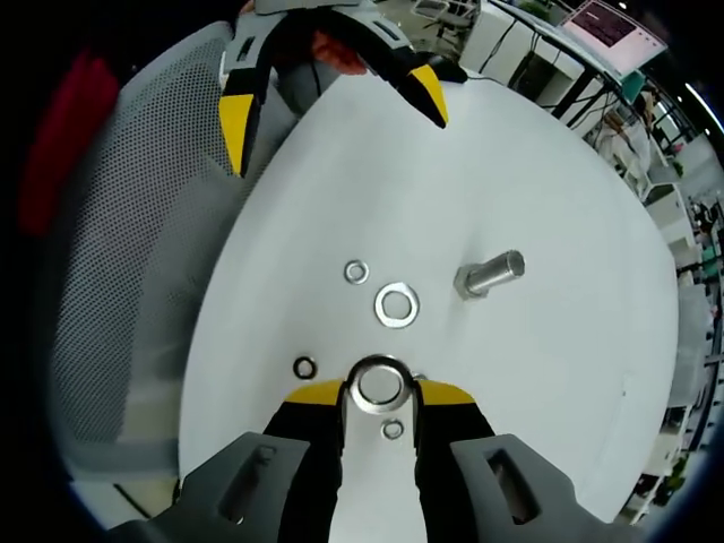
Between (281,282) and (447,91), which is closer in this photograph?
(281,282)

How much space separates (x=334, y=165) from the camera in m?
0.212

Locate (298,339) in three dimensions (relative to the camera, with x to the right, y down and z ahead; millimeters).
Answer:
(-56, 49, 176)

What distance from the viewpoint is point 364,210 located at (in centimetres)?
20.4

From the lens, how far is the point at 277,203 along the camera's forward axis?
0.654 ft

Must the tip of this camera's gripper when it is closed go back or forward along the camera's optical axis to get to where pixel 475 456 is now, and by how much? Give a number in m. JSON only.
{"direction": "back", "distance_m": 0.078}

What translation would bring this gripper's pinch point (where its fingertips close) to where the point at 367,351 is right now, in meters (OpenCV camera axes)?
(-0.007, -0.005, 0.053)

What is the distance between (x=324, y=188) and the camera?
0.675 ft

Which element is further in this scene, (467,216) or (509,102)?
(509,102)

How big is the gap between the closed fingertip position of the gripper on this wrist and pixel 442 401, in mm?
50

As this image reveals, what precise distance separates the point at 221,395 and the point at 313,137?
265mm

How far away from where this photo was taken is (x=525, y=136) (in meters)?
0.256

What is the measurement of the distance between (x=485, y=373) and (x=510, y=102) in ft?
1.371

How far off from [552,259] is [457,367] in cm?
16.5

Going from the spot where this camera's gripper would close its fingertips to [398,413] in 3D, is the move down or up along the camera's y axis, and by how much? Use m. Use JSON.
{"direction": "down", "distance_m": 0.047}

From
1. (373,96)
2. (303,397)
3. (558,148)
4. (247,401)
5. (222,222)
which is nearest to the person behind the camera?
(303,397)

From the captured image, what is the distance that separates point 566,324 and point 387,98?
1.122 ft

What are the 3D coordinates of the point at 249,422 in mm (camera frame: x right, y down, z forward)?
(-101, 122, 156)

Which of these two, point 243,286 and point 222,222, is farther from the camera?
point 222,222

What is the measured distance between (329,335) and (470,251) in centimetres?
14.1

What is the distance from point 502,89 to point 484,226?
0.324 metres

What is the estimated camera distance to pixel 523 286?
20.2 cm

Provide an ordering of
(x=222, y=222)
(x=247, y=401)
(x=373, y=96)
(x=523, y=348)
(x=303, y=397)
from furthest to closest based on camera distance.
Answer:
(x=373, y=96), (x=222, y=222), (x=523, y=348), (x=247, y=401), (x=303, y=397)

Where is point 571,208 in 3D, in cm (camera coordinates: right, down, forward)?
(27.8, -9.4, 23.5)

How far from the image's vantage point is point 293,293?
0.184m

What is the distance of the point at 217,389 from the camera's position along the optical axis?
0.523 feet

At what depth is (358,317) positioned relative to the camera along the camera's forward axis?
0.184 meters
